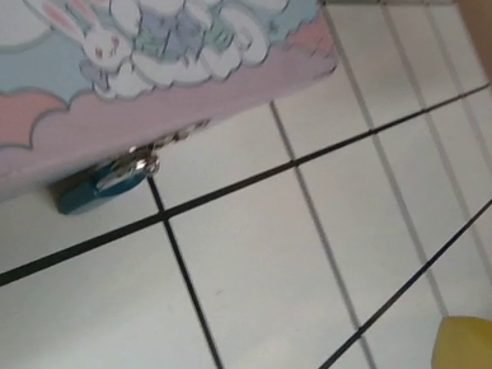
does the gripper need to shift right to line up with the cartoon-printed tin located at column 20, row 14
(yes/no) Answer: No.
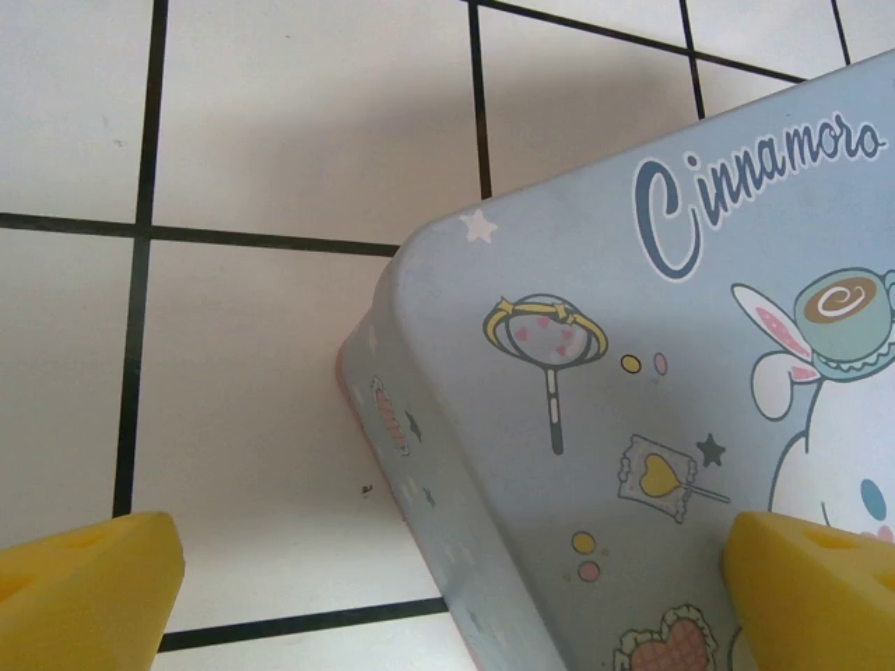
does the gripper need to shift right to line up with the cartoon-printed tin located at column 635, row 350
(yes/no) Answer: Yes.
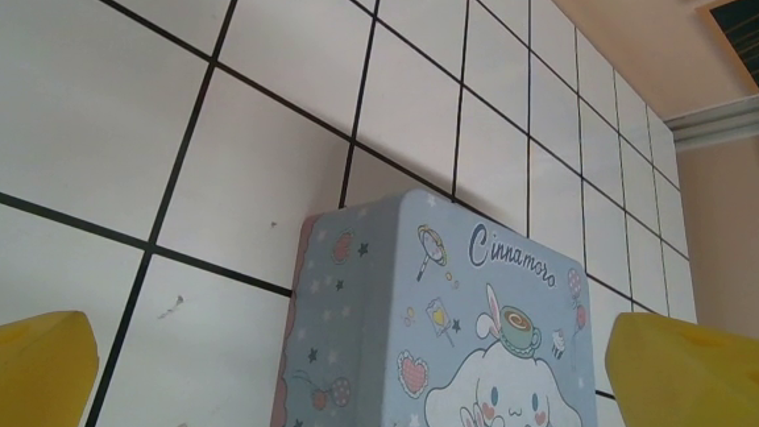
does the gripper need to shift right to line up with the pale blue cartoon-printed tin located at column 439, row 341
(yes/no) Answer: Yes.
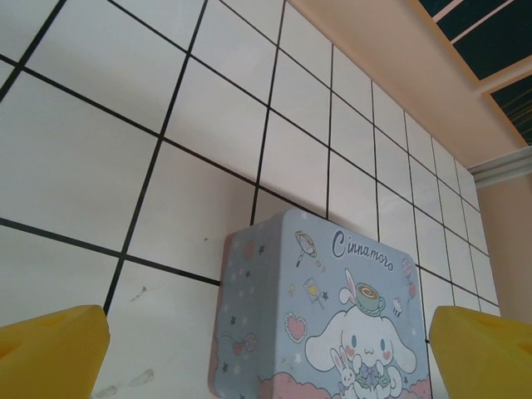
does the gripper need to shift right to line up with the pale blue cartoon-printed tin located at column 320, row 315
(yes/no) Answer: Yes.
